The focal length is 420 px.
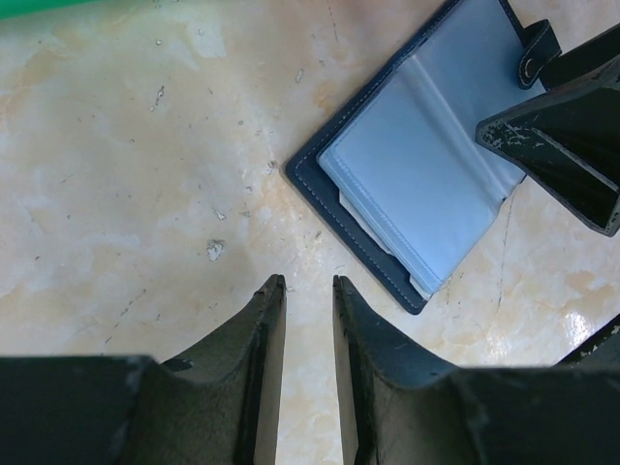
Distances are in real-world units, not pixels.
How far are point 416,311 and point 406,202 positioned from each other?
2.27 inches

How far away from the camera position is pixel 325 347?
202mm

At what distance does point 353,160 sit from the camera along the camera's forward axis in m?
0.19

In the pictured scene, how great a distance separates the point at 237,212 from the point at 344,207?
5.0 centimetres

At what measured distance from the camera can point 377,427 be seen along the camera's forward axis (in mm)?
62

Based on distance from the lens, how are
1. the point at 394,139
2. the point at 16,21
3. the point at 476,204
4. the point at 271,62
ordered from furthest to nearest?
the point at 476,204 > the point at 394,139 > the point at 271,62 > the point at 16,21

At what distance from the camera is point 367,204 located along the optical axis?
198 mm

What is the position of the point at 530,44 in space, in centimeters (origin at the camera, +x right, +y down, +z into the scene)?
(12.2, -10.4, 23.0)

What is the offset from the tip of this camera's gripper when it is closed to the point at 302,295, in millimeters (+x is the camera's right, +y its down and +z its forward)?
(-3, 10, 46)

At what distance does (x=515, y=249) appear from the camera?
249mm

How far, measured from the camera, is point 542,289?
10.29 inches

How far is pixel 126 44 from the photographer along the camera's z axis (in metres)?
0.16

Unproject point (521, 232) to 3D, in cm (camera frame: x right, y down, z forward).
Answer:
(12.7, 0.0, 25.0)

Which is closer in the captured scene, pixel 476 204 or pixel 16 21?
pixel 16 21

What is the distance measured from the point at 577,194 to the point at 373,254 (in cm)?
9.2

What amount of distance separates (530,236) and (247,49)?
0.640 ft

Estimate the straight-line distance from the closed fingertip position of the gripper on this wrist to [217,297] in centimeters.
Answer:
5.0

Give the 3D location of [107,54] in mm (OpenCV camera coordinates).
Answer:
(-76, -67, 155)

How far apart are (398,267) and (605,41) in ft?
0.49

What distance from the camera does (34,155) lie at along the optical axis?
148 mm

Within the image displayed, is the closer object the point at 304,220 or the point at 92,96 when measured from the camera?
the point at 92,96

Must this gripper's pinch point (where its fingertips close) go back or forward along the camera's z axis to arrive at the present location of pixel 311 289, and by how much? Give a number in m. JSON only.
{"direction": "forward", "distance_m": 0.047}

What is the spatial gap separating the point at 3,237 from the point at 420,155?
179 millimetres

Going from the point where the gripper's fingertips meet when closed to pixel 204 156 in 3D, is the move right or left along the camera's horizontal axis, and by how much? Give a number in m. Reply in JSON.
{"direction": "left", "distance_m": 0.043}

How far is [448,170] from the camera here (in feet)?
0.70

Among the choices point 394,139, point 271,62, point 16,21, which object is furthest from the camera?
point 394,139

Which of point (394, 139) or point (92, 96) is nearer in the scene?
point (92, 96)
